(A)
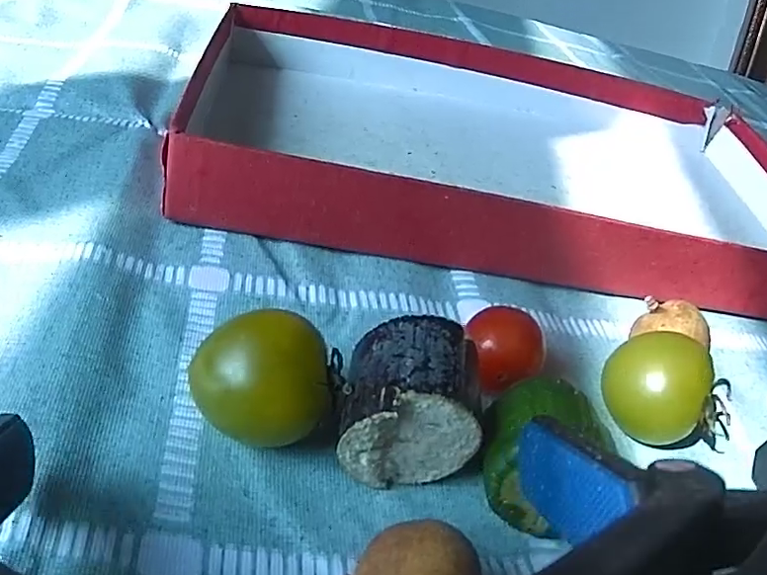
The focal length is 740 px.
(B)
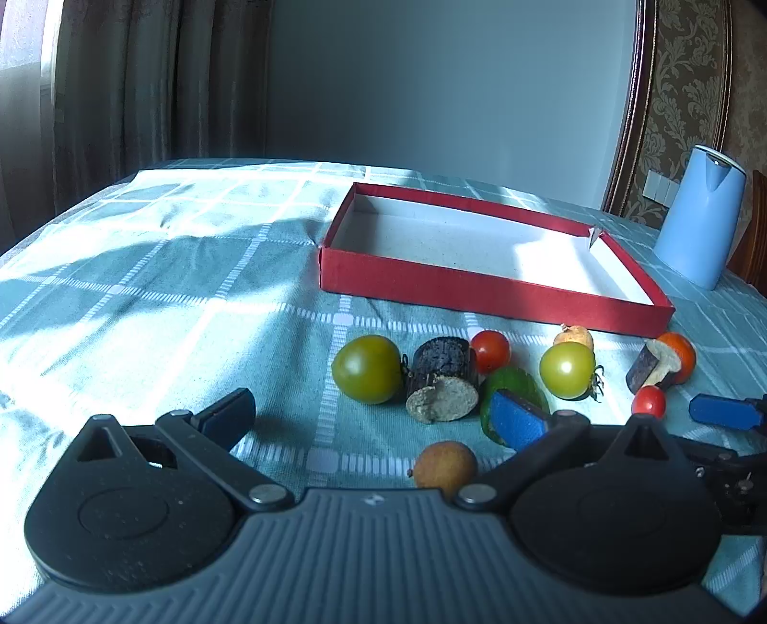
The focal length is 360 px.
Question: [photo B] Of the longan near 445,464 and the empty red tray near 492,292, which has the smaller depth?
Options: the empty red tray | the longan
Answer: the longan

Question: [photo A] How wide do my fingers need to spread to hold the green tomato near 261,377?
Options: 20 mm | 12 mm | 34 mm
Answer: 34 mm

